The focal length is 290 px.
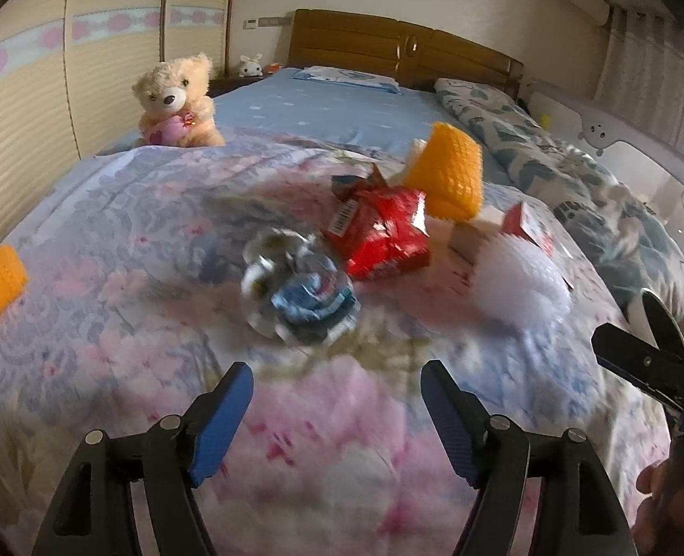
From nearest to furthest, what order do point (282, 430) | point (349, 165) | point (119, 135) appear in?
point (282, 430) < point (349, 165) < point (119, 135)

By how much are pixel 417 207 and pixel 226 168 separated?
0.790 ft

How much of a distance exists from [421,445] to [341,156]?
35.8 centimetres

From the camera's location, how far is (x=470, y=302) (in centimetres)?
20.8

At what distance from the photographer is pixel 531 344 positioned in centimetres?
18.3

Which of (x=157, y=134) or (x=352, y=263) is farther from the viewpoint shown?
(x=157, y=134)

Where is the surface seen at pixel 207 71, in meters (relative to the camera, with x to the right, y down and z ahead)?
(-0.226, -0.358, 0.366)

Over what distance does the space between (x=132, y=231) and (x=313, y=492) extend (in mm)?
259

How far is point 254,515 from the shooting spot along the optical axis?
0.093 metres

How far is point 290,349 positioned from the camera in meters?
0.161

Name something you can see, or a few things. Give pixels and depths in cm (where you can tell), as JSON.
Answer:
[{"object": "teddy bear", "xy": [176, 102], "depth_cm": 34.0}, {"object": "flowered bedspread", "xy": [126, 244], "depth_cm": 20.7}, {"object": "orange foam net", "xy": [448, 178]}, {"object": "red snack bag", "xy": [380, 235], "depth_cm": 18.2}, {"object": "white foam net", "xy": [517, 283]}]

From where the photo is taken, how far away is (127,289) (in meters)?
0.174

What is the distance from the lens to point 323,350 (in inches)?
6.44

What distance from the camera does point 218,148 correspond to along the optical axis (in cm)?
36.6

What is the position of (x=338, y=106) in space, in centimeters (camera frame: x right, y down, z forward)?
(-0.9, -65.2, 96.6)

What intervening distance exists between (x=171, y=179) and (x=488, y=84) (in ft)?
7.483

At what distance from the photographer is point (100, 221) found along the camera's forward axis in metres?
0.226

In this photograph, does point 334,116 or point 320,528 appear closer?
point 320,528
